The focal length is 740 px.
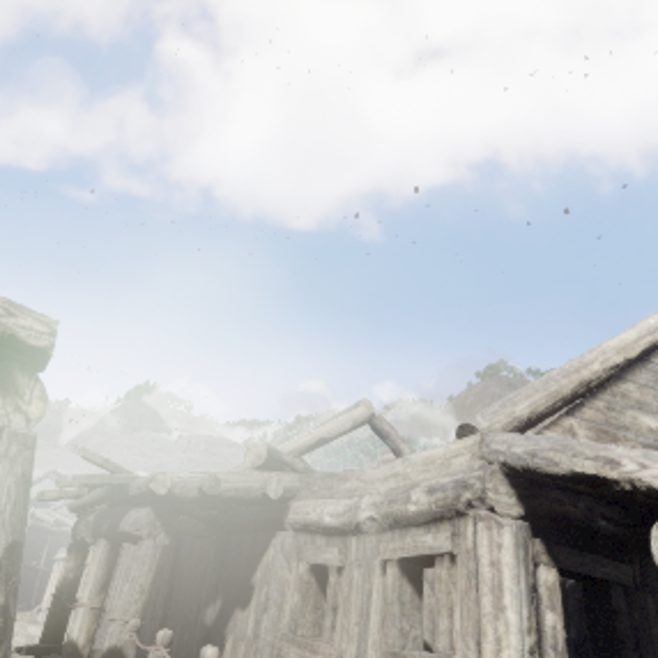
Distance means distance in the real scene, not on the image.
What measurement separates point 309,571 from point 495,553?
13.4 feet

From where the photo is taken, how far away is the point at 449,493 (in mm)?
8522

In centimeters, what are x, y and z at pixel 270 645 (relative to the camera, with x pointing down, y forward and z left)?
(435, 1110, 90)

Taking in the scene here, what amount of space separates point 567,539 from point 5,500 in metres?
5.91

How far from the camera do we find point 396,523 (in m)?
9.36

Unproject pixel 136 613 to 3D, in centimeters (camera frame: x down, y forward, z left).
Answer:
(376, 1042, 266)

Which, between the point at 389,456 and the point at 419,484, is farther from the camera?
the point at 389,456

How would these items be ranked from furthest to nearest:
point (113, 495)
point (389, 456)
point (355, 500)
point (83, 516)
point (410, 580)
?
point (389, 456)
point (83, 516)
point (113, 495)
point (355, 500)
point (410, 580)

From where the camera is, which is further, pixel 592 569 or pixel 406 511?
pixel 406 511

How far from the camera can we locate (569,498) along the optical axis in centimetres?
860

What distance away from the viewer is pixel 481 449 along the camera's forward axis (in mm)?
8429

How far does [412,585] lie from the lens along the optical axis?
911cm

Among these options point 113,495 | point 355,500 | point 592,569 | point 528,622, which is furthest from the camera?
point 113,495

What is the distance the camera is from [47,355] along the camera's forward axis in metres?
5.73

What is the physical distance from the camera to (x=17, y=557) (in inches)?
207

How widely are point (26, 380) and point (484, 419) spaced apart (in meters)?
5.11

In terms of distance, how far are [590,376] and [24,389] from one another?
6850mm

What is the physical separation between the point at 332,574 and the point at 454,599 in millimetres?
2554

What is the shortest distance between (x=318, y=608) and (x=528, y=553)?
420cm

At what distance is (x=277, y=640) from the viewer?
1112 centimetres

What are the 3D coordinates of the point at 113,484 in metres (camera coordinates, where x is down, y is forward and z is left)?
(2.49, 12.34, 3.60)

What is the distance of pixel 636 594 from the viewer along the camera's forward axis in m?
8.80

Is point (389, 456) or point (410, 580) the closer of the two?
point (410, 580)
